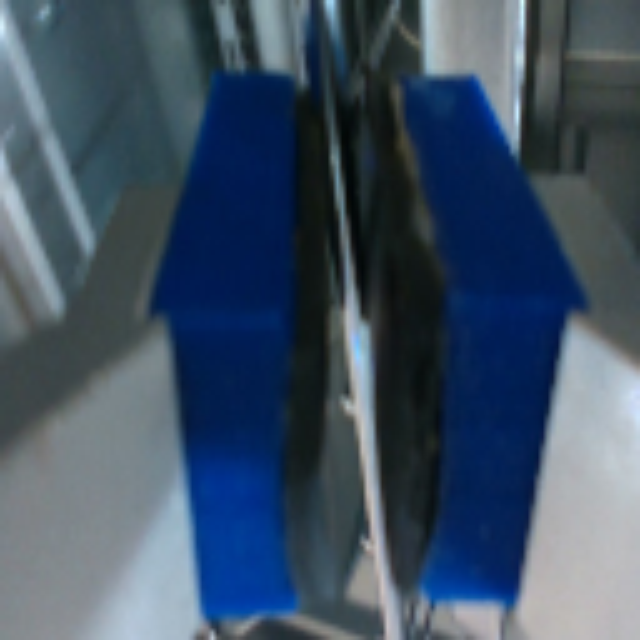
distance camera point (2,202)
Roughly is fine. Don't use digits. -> Thirty-one centimetres
